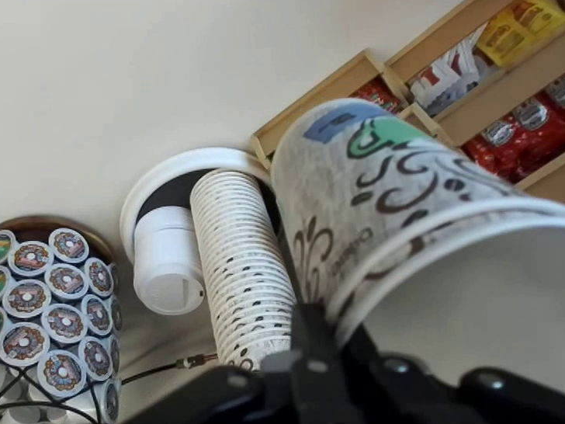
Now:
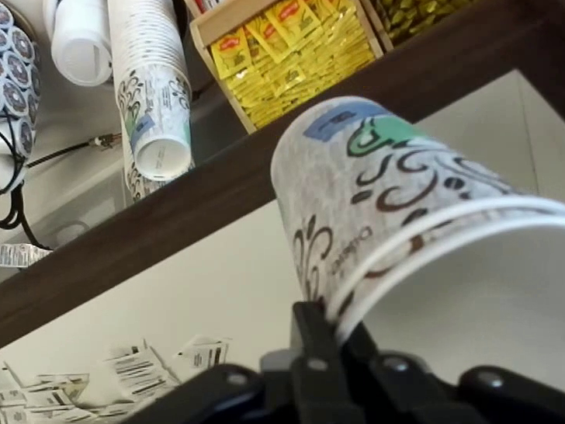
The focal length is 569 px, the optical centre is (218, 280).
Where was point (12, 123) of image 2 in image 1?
[96, 390]
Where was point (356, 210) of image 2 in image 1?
moved
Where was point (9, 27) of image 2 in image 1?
[85, 260]
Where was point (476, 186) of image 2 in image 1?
moved
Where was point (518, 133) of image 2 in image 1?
out of view
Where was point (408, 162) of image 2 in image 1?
moved
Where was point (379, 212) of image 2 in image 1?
moved
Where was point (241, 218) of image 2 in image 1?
out of view
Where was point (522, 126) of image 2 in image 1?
out of view
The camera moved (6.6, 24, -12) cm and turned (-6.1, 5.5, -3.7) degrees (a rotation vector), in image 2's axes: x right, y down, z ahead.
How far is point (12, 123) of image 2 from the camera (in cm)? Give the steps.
Same point in image 1: (96, 390)
Lens distortion: small
Corrected for the turn = (96, 390) rotated by (6.1, -5.5, 3.7) degrees = (35, 320)
Shift in y = 320 - 123 = 197 px
Pixels from centre = 320 - 280 = 40 px
Depth = (focal length × move down - pixels from centre × move ahead) / shift = (569 × 24 - 40 × (-12)) / 197 = (13656 - (-480)) / 197 = 14136 / 197 = 71.8 cm
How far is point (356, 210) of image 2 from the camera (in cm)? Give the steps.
Same point in image 1: it moved, so can't triangulate
Estimated depth ≈ 15.9 cm
